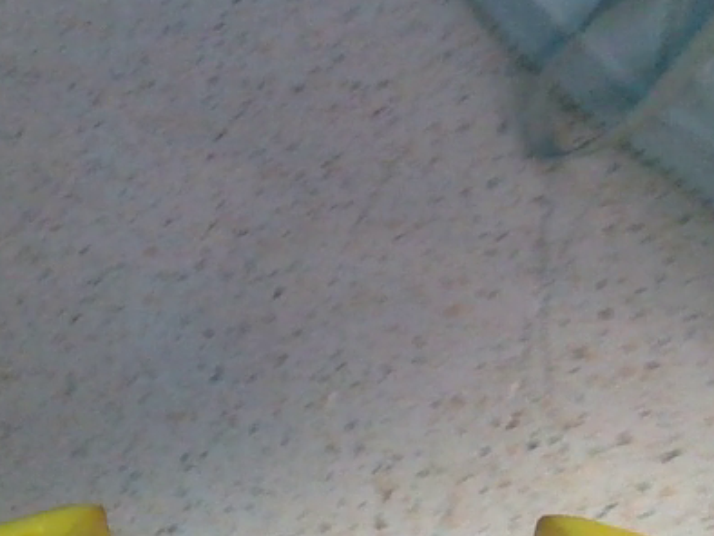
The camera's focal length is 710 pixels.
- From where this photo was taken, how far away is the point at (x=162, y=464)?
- 239 millimeters
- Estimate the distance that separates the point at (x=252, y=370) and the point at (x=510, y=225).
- 97 millimeters
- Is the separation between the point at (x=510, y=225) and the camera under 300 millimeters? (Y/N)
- Y
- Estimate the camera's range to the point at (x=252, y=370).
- 238 millimeters
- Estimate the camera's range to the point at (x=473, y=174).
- 234 millimeters
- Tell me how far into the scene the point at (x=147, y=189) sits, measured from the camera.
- 261 millimeters
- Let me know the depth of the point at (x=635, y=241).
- 219 millimeters
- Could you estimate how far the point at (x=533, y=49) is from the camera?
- 216 millimeters
